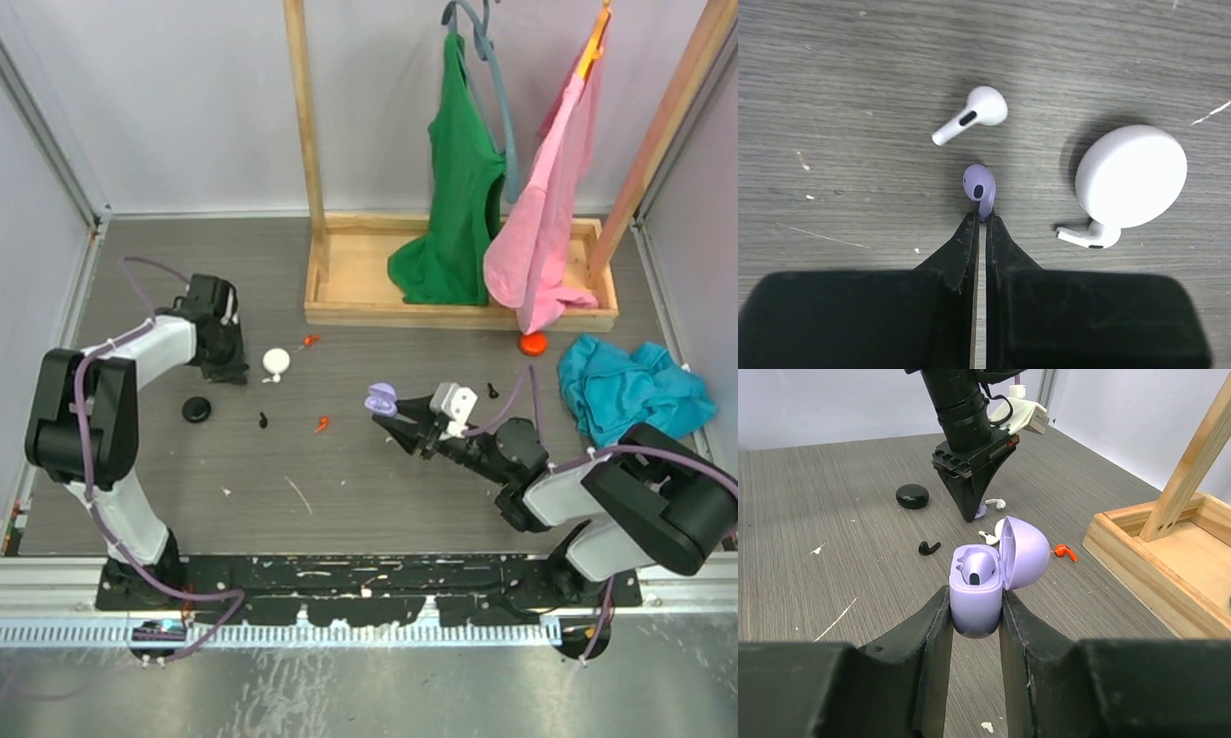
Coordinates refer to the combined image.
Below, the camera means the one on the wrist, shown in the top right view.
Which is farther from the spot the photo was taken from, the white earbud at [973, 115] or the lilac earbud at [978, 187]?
The lilac earbud.
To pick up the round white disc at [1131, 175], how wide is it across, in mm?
48mm.
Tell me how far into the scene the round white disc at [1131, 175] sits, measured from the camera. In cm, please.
12.8cm.
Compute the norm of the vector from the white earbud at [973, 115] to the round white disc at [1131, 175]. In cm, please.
7.2cm.
